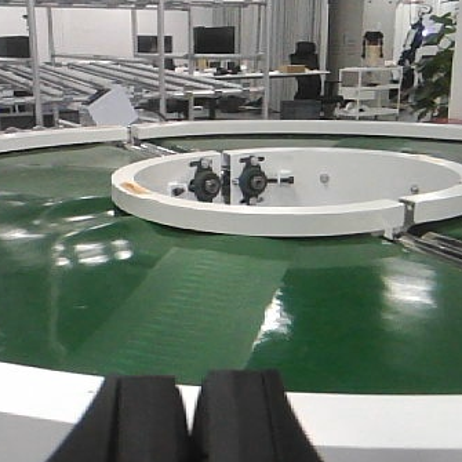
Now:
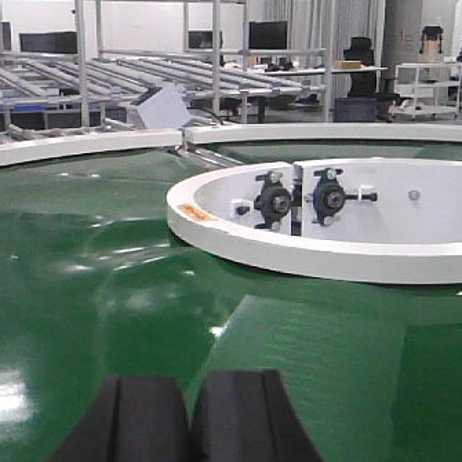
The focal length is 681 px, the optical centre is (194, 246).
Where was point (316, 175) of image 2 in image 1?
[242, 162]
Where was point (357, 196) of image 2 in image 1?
[277, 179]
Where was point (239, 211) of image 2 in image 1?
[175, 192]
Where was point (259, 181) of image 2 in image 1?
[193, 167]
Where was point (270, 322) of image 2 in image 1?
[189, 265]
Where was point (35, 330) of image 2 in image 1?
[2, 274]
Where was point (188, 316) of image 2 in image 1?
[124, 263]
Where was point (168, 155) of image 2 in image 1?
[116, 148]
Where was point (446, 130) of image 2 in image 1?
[362, 125]
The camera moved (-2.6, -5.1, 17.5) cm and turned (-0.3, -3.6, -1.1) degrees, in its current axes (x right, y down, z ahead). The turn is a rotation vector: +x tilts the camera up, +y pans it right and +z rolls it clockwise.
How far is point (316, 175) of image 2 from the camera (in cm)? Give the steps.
In image 1: (242, 162)
Lens distortion: small
With the camera's turn undone = (242, 162) rotated by (0.3, 3.6, 1.1) degrees = (287, 159)
Parallax in x = 287 − 316 = -29 px
Pixels from centre = 287 − 194 = 93 px
Depth = (focal length × move right − pixels from centre × move ahead) ÷ parallax = (681 × (-2.6) − 93 × 17.5) ÷ (-29) = (-1770.6 − 1627.5) ÷ (-29) = -3398.1 ÷ (-29) = 117.2 cm
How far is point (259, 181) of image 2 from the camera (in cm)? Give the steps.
In image 1: (193, 167)
Lens distortion: small
With the camera's turn undone = (193, 167) rotated by (0.3, 3.6, 1.1) degrees = (237, 164)
Parallax in x = 237 − 259 = -22 px
Pixels from centre = 237 − 194 = 43 px
Depth = (focal length × move right − pixels from centre × move ahead) ÷ parallax = (681 × (-2.6) − 43 × 17.5) ÷ (-22) = (-1770.6 − 752.5) ÷ (-22) = -2523.1 ÷ (-22) = 114.7 cm
